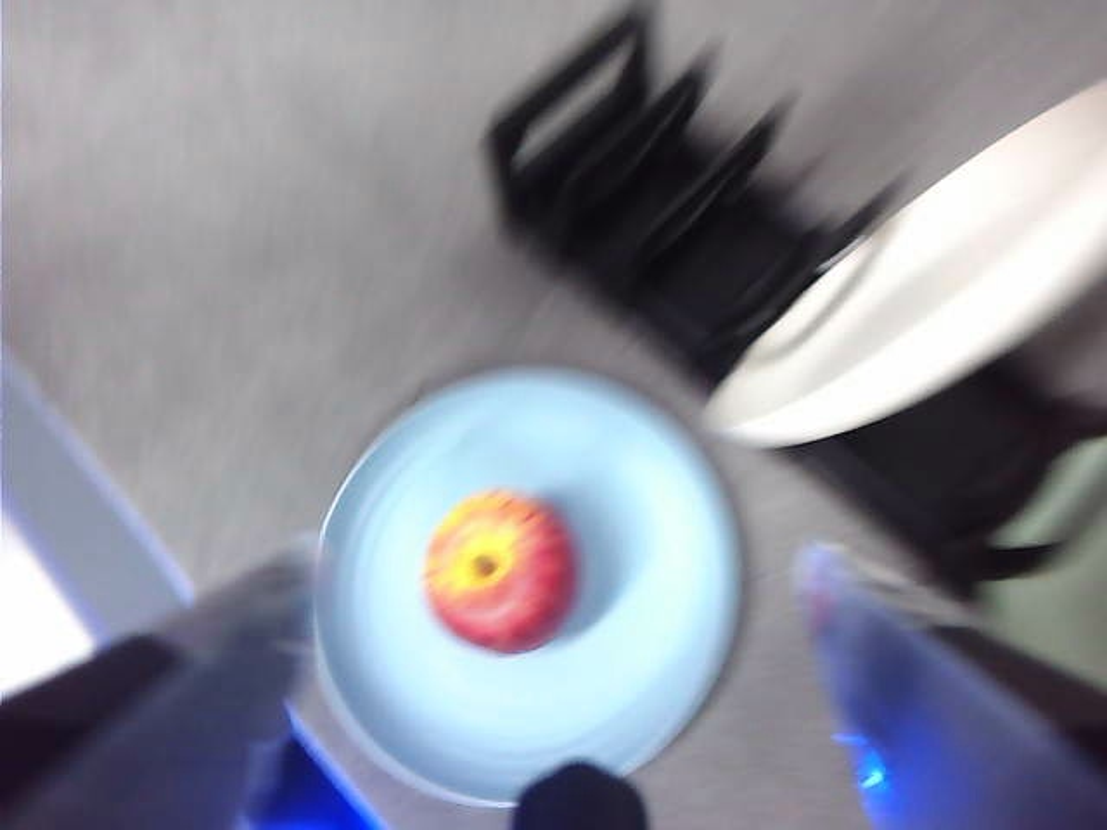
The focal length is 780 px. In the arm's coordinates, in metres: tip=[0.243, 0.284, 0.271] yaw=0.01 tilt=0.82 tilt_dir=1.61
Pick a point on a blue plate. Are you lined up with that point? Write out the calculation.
Blue plate: at (467, 721)
Going straight down, the gripper lands at: (577, 704)
Error right in the image ~ -0.050 m
Error up in the image ~ -0.008 m
Image right, in the arm's axes = (cos(yaw), sin(yaw)) = (cos(0.01), sin(0.01)) = (1.000, 0.010)
Image up, in the arm's axes = (-sin(yaw), cos(yaw)) = (-0.010, 1.000)
Move = error right * image right + error up * image up = -0.050 * (1.000, 0.010) + (-0.008) * (-0.010, 1.000) = (-0.050, -0.009) m
Target = tip + move = (0.243, 0.284) + (-0.050, -0.009) = (0.193, 0.275) m
Length of the move = sqrt((-0.050)**2 + (-0.009)**2) = 0.051 m
Lined up (within 0.02 m)? 0.051 >= 0.02, so no
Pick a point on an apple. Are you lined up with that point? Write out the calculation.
Apple: at (502, 561)
Going straight down, the gripper lands at: (577, 704)
Error right in the image ~ -0.031 m
Error up in the image ~ 0.049 m
Image right, in the arm's axes = (cos(yaw), sin(yaw)) = (cos(0.01), sin(0.01)) = (1.000, 0.010)
Image up, in the arm's axes = (-sin(yaw), cos(yaw)) = (-0.010, 1.000)
Move = error right * image right + error up * image up = -0.031 * (1.000, 0.010) + 0.049 * (-0.010, 1.000) = (-0.031, 0.049) m
Target = tip + move = (0.243, 0.284) + (-0.031, 0.049) = (0.212, 0.333) m
Length of the move = sqrt((-0.031)**2 + 0.049**2) = 0.058 m
Lined up (within 0.02 m)? 0.058 >= 0.02, so no
